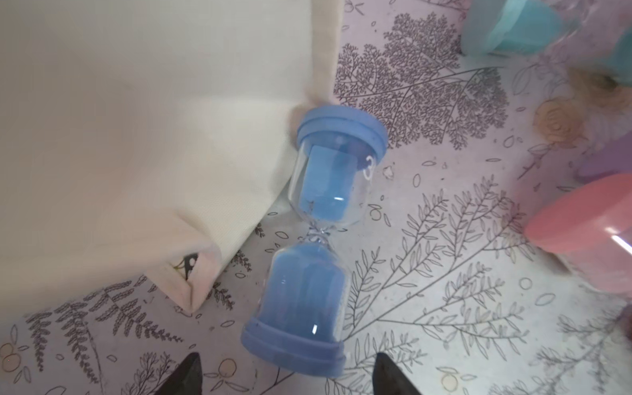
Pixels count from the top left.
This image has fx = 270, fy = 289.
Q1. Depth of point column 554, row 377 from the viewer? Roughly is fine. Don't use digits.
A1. One hundred thirty-three millimetres.

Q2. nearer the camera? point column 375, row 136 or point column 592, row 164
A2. Point column 375, row 136.

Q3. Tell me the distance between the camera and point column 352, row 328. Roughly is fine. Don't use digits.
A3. One hundred thirty millimetres.

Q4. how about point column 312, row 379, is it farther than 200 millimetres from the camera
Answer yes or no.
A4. No.

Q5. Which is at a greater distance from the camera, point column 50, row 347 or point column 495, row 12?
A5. Point column 495, row 12.

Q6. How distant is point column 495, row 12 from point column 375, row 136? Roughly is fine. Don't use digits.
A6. Ninety-two millimetres.

